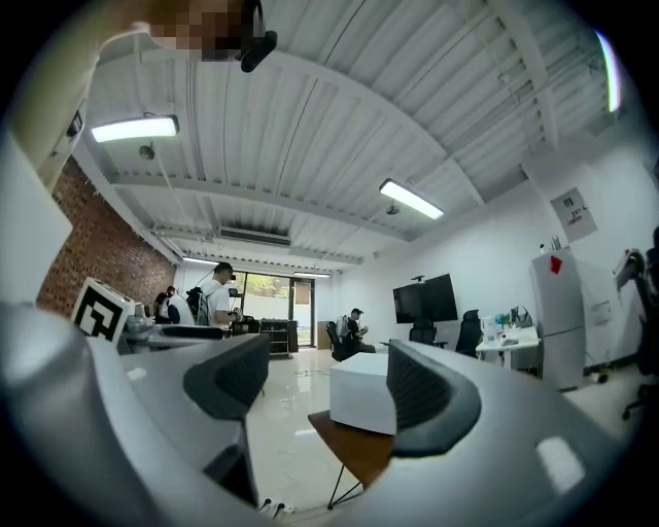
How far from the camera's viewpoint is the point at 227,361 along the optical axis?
0.049 metres

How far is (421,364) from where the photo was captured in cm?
5.2

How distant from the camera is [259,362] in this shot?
0.072m

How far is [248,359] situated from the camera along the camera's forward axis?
0.063 meters

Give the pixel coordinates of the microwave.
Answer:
[359, 392]

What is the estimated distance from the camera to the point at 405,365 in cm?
6.2
